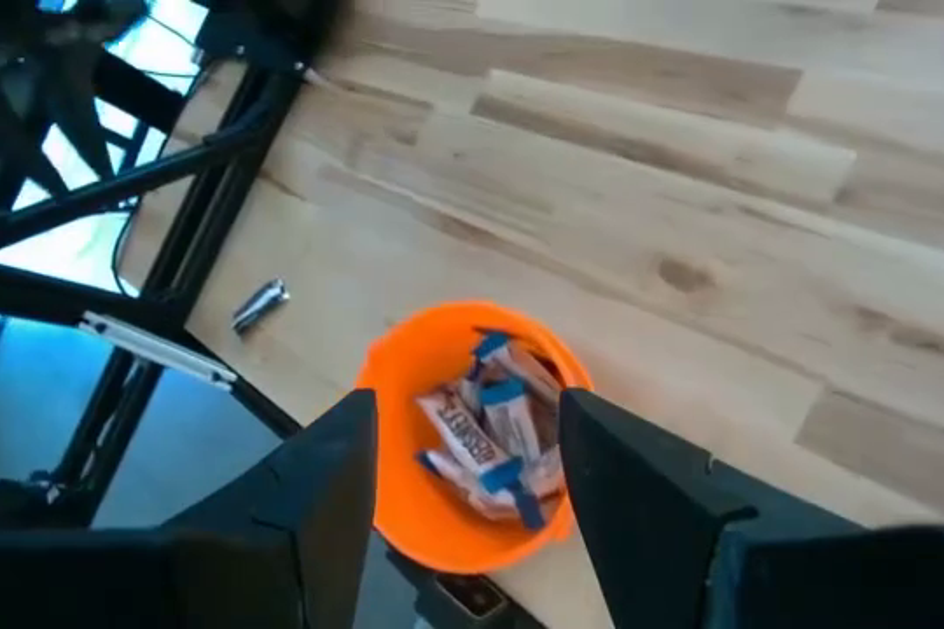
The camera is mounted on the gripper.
in gripper-cam coordinates, is the orange basket located at (465, 509) an up move or a down move?
=> down
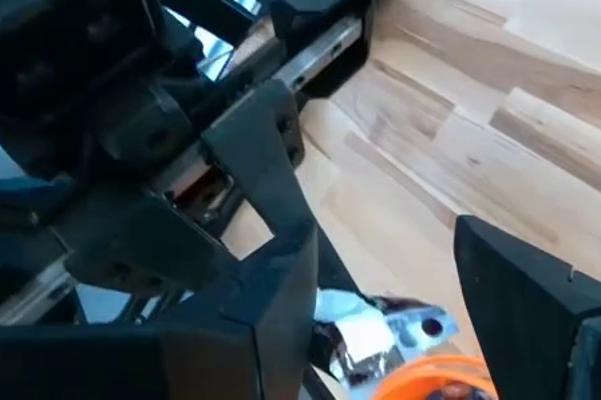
in gripper-cam coordinates, is the silvery candy located at (374, 321) an up move or a down move?
=> down
